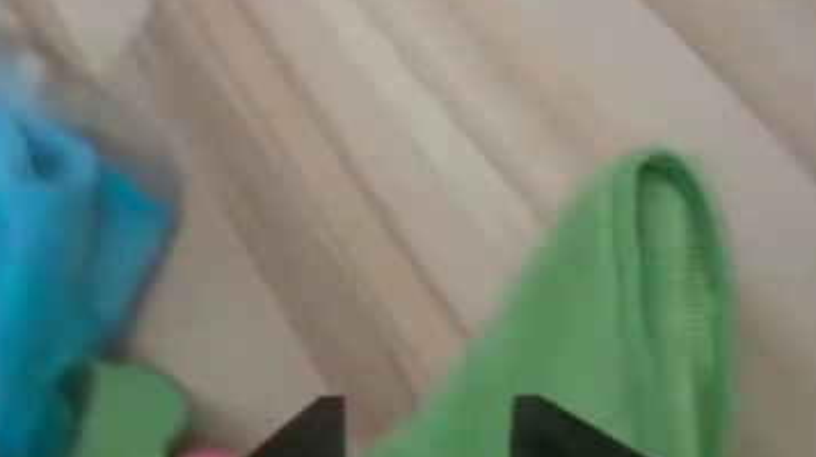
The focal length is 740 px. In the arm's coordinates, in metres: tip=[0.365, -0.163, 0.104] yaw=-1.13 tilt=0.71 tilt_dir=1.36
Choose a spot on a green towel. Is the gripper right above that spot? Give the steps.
Green towel: pixel (606, 339)
Where the gripper would land: (607, 388)
Gap right in the picture ≈ 0.000 m
Gap up in the picture ≈ 0.012 m
Picture right, in the arm's axes = (cos(yaw), sin(yaw)) = (cos(-1.13), sin(-1.13)) = (0.427, -0.904)
Picture up, in the arm's axes = (-sin(yaw), cos(yaw)) = (0.904, 0.427)
Move = gap right × picture right + gap up × picture up = 0.000 × (0.427, -0.904) + 0.012 × (0.904, 0.427) = (0.011, 0.005) m
New position = tip + move = (0.365, -0.163) + (0.011, 0.005) = (0.376, -0.158) m
Length of the move = √(0.011² + 0.005²) = 0.012 m
Lined up (within 0.02 m)? 0.012 < 0.02, so yes
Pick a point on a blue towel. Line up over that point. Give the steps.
Blue towel: pixel (42, 234)
Where the gripper would land: (607, 388)
Gap right in the picture ≈ -0.171 m
Gap up in the picture ≈ 0.045 m
Picture right, in the arm's axes = (cos(yaw), sin(yaw)) = (cos(-1.13), sin(-1.13)) = (0.427, -0.904)
Picture up, in the arm's axes = (-sin(yaw), cos(yaw)) = (0.904, 0.427)
Move = gap right × picture right + gap up × picture up = -0.171 × (0.427, -0.904) + 0.045 × (0.904, 0.427) = (-0.032, 0.174) m
New position = tip + move = (0.365, -0.163) + (-0.032, 0.174) = (0.333, 0.011) m
Length of the move = √((-0.032)² + 0.174²) = 0.177 m
Lined up before the move (within 0.02 m)? 0.177 ≥ 0.02, so no
